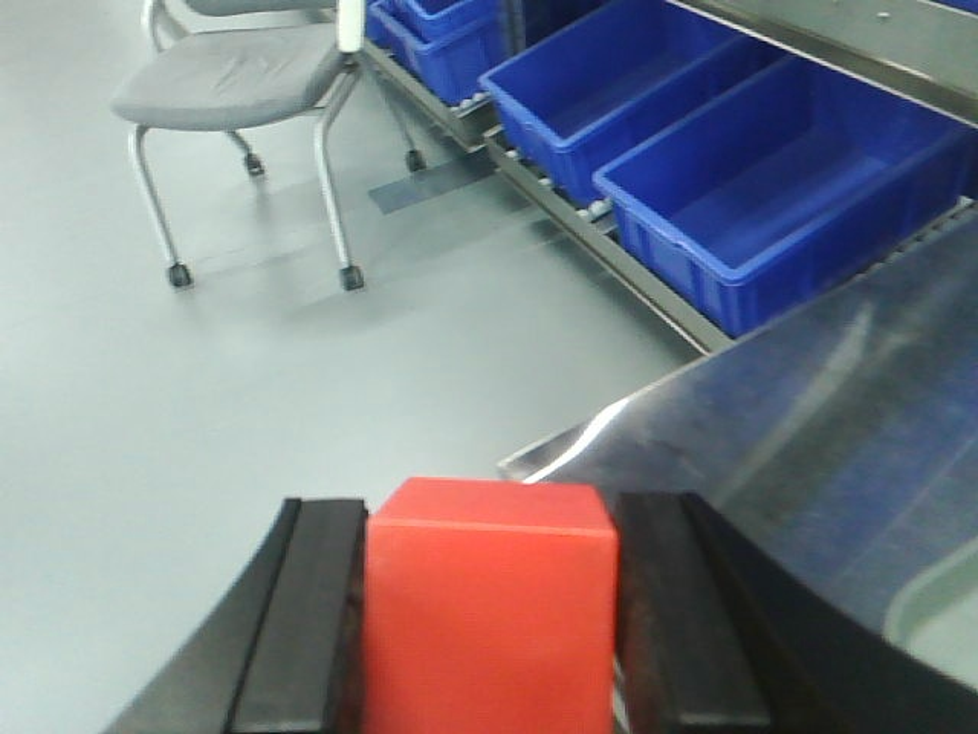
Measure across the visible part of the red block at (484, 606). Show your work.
Real span ≈ 2.8 cm
Edges: (365, 606), (613, 606)
Span in the image = 613 − 365 = 248 px
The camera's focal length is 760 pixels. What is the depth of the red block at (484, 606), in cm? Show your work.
Depth = focal length × real span / span in the image = 760 × 2.8 / 248 = 8.6 cm
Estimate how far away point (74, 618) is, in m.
1.195
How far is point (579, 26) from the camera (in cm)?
145.1
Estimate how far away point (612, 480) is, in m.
0.410
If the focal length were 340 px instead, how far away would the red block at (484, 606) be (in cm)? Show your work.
Depth = focal length × real span / span in the image = 340 × 2.8 / 248 = 3.8 cm
